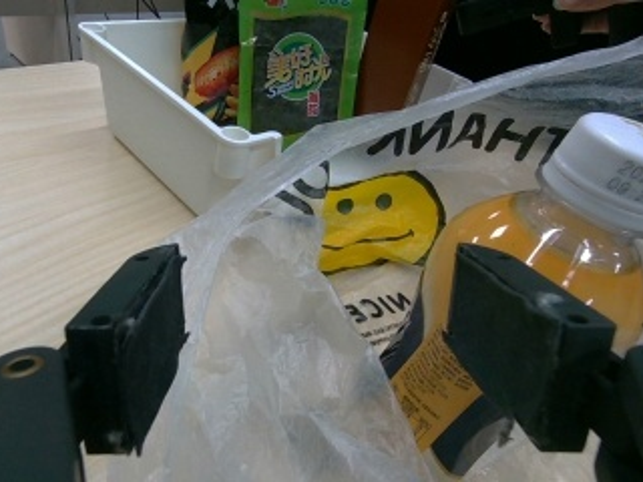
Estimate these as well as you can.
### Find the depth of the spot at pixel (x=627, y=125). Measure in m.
around 0.117 meters

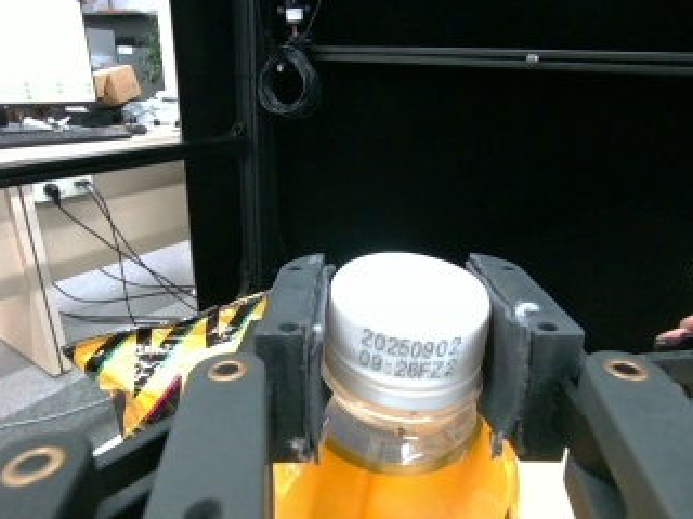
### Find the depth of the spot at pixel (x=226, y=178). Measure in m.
around 1.384 meters

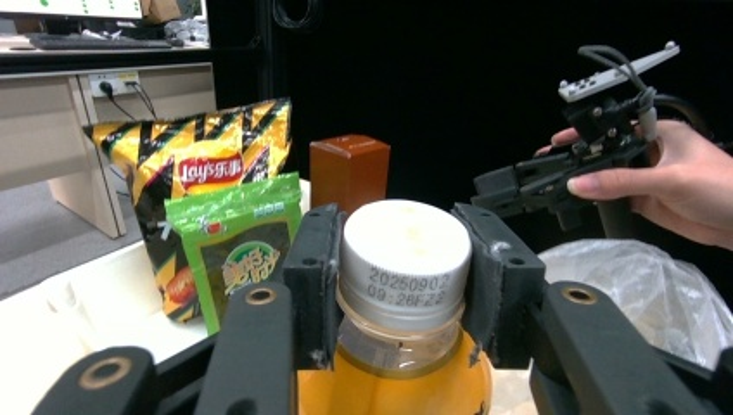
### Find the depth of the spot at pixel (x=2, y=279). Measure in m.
around 1.333 meters

